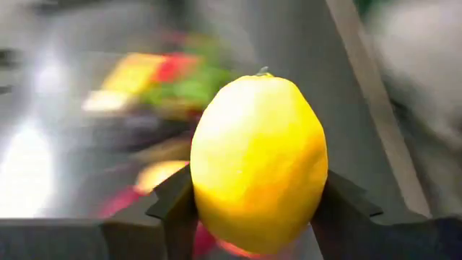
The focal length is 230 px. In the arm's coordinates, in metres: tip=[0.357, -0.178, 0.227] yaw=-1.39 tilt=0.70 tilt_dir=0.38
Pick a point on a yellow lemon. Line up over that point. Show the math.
Yellow lemon: at (258, 162)
Going straight down, the gripper lands at: (254, 172)
Offset right in the image: about 0.005 m
Offset up in the image: about -0.003 m
Image right, in the arm's axes = (cos(yaw), sin(yaw)) = (cos(-1.39), sin(-1.39)) = (0.180, -0.984)
Image up, in the arm's axes = (-sin(yaw), cos(yaw)) = (0.984, 0.180)
Move = offset right * image right + offset up * image up = 0.005 * (0.180, -0.984) + (-0.003) * (0.984, 0.180) = (-0.002, -0.005) m
New position = tip + move = (0.357, -0.178) + (-0.002, -0.005) = (0.355, -0.183) m
Distance to move = sqrt((-0.002)^2 + (-0.005)^2) = 0.005 m
Lined up to begin with (within 0.02 m)? 0.005 < 0.02, so yes
